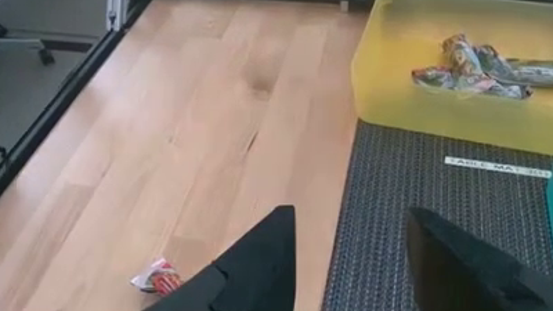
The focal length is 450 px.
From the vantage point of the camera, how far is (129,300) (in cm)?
36.8

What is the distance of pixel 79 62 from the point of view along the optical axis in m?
0.584

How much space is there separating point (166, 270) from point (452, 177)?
276 mm

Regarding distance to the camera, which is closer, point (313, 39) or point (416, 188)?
point (416, 188)

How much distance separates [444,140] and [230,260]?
422mm

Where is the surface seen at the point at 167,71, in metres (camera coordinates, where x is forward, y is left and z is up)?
(0.575, 0.134, 0.106)

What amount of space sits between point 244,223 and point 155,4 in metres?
0.431

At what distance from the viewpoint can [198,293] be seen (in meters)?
0.065

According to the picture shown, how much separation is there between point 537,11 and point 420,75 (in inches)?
6.87

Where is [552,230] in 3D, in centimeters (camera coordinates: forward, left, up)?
(36.9, -24.1, -6.5)

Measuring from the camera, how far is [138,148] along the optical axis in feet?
1.591

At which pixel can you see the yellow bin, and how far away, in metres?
(488,64), 0.489 metres

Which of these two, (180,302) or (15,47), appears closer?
(180,302)

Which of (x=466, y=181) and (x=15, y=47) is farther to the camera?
(x=15, y=47)

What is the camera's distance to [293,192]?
426 millimetres

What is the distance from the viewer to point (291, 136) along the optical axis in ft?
1.570

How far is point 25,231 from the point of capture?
42.4 centimetres

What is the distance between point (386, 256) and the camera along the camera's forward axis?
37.0cm
